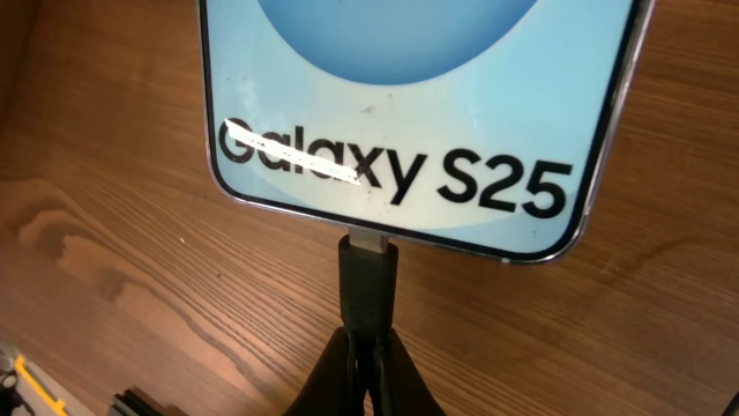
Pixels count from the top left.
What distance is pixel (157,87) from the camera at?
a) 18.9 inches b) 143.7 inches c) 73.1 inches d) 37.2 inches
a) 18.9 inches
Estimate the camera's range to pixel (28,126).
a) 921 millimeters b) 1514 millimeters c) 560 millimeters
c) 560 millimeters
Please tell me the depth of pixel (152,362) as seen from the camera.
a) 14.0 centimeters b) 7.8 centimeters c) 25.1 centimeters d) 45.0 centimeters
d) 45.0 centimeters
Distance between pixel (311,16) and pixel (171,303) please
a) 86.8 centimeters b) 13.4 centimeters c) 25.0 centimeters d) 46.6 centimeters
d) 46.6 centimeters
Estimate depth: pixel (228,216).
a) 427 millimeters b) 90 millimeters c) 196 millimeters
a) 427 millimeters
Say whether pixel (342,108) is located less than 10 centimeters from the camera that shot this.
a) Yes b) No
a) Yes
